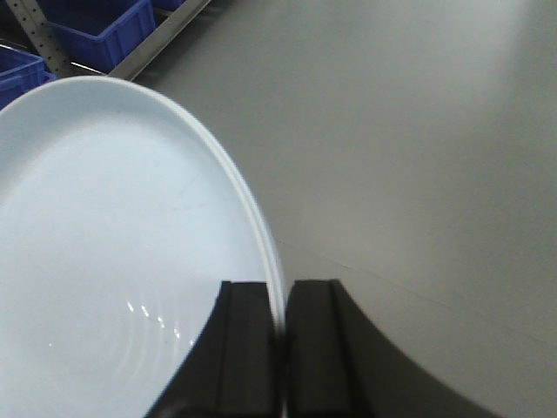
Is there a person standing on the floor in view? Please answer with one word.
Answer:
No
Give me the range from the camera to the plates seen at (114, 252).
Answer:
19.6 cm
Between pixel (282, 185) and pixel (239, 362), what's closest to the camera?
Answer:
Pixel (239, 362)
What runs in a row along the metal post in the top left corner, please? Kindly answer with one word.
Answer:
Holes
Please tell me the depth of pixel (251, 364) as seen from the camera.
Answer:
8.1 cm
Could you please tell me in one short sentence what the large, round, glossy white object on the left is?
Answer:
It is a plate or shallow dish.
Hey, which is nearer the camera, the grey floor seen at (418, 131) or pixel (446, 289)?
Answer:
Pixel (446, 289)
